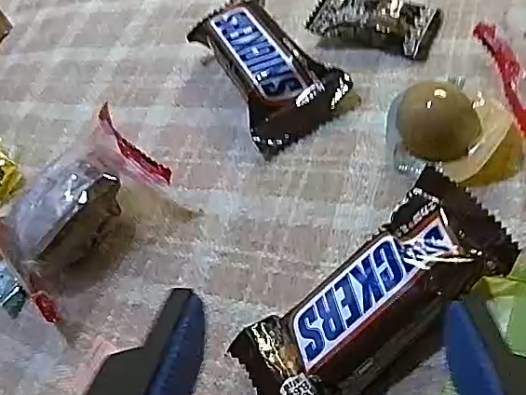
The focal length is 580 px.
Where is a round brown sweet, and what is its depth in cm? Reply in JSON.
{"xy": [437, 120], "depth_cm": 18.3}
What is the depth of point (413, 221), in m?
0.158
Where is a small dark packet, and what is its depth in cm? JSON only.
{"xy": [317, 355], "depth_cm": 14.4}
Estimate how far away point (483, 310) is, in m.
0.110
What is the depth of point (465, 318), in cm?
10.9
